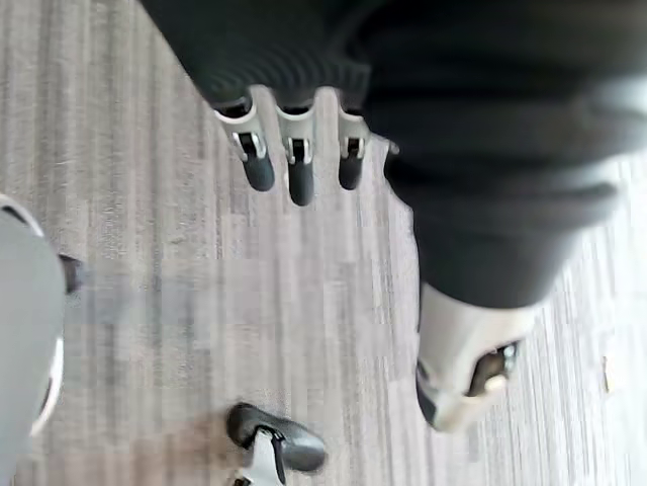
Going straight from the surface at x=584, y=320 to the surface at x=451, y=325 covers 128.3 cm.
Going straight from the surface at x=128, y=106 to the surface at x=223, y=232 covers 27.0 cm.
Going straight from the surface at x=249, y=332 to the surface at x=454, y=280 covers 56.6 cm.
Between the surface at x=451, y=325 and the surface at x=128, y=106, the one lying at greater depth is the surface at x=128, y=106.
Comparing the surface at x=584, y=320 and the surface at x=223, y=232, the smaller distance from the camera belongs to the surface at x=223, y=232.
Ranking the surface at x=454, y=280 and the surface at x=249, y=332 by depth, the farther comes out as the surface at x=249, y=332.
